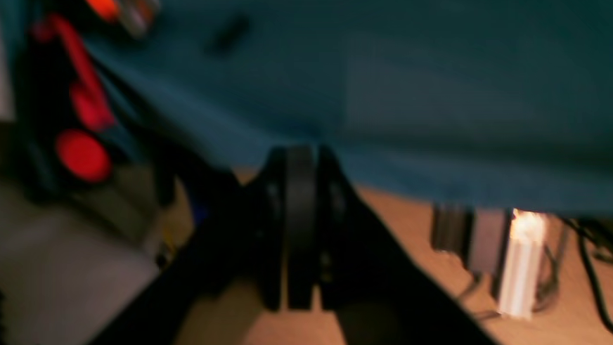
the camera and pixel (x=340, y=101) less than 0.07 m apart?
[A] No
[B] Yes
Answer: A
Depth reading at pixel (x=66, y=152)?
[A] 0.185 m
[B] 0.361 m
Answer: A
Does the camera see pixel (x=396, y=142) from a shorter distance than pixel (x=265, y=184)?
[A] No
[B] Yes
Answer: A
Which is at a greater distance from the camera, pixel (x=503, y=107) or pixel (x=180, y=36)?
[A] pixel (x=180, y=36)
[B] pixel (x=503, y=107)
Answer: A
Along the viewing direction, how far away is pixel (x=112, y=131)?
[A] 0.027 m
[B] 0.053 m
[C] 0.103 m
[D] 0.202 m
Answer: D
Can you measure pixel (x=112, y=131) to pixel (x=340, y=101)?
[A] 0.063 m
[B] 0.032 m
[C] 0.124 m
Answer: C
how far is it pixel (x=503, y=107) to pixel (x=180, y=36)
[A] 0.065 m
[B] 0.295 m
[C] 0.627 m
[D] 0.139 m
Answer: D
